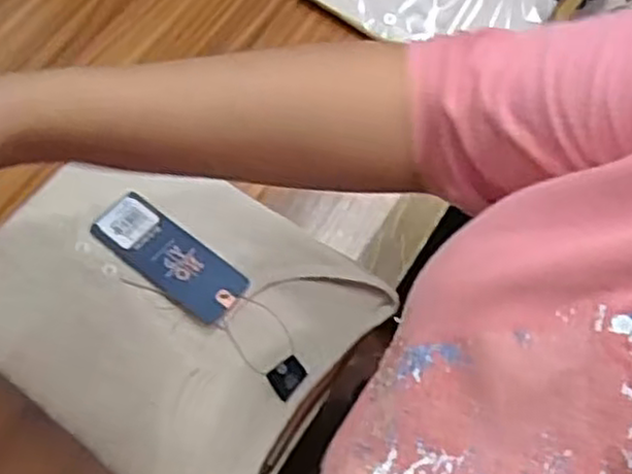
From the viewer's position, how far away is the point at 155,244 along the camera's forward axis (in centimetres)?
54.6

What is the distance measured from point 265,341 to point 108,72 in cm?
25.5

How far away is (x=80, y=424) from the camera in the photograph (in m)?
0.494

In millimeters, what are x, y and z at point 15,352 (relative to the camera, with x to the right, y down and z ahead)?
(-202, 78, 504)

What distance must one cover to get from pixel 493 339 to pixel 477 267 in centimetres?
2.7

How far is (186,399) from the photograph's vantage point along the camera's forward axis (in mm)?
510

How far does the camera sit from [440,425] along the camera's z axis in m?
0.264

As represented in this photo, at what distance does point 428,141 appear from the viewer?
34.8 centimetres

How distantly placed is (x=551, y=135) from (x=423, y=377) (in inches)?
4.26

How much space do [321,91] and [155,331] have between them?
255mm

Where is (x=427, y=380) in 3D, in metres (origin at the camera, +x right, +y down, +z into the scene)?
(0.040, 0.051, 0.272)

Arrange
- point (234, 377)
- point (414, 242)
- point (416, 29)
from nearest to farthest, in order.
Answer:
point (234, 377)
point (414, 242)
point (416, 29)

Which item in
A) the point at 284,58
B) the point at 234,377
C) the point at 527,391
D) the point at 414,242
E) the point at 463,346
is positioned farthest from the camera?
the point at 414,242

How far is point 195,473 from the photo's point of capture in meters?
0.493

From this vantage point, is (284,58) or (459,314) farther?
(284,58)

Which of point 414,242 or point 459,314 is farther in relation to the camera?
point 414,242

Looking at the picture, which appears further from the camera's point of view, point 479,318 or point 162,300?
point 162,300

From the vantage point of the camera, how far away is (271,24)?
0.688 meters

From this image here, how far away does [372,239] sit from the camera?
0.597 meters

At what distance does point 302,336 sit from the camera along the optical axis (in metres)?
0.527

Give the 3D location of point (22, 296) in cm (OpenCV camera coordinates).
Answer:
(-20.6, 4.1, 52.2)

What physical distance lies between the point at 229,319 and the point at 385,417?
0.854 feet

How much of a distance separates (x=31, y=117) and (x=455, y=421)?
20.5 centimetres
